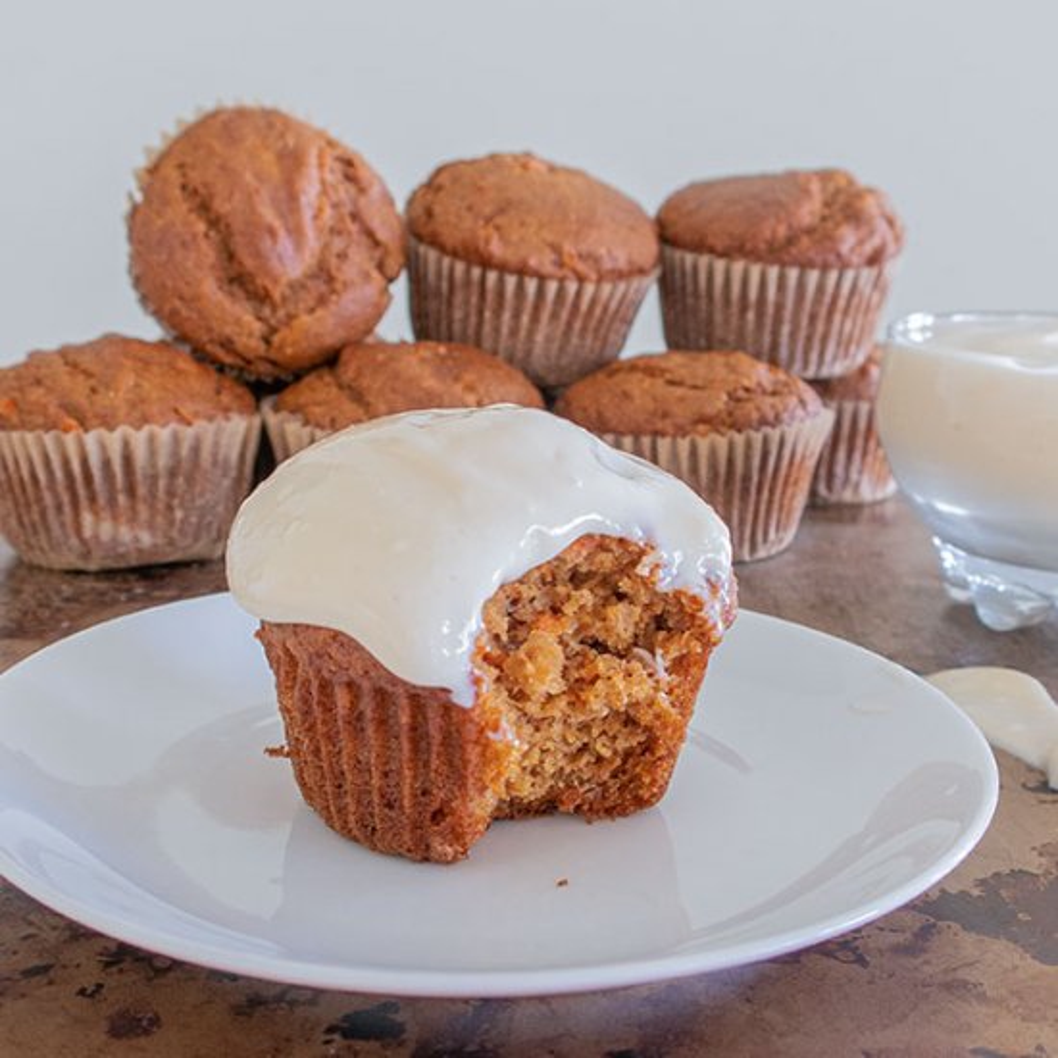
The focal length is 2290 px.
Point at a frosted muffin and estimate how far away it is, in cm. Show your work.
Position in the image: (478, 624)
Edges: (235, 597), (720, 631)
Size in pixels = sqrt((720 - 235)^2 + (631 - 597)^2) = 486 px
Actual size ≈ 7.3 cm
Depth = focal length * actual size / size in pixels = 2290 * 7.3 / 486 = 34.4 cm
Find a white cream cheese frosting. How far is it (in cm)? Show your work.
Position in the image: (451, 529)
Edges: (227, 556), (705, 503)
Size in pixels = sqrt((705 - 227)^2 + (556 - 503)^2) = 481 px
Actual size ≈ 7.1 cm
Depth = focal length * actual size / size in pixels = 2290 * 7.1 / 481 = 33.8 cm
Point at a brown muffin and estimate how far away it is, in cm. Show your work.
Position in the image: (522, 722)
Edges: (295, 772), (718, 641)
Size in pixels = sqrt((718 - 295)^2 + (772 - 641)^2) = 443 px
Actual size ≈ 6.8 cm
Depth = focal length * actual size / size in pixels = 2290 * 6.8 / 443 = 35.2 cm
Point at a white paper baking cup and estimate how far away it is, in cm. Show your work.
Position in the image: (524, 314)
Edges: (410, 291), (628, 333)
Size in pixels = sqrt((628 - 410)^2 + (333 - 291)^2) = 222 px
Actual size ≈ 5.6 cm
Depth = focal length * actual size / size in pixels = 2290 * 5.6 / 222 = 57.8 cm
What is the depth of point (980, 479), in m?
0.490
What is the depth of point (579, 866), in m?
0.344
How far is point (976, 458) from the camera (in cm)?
49.0
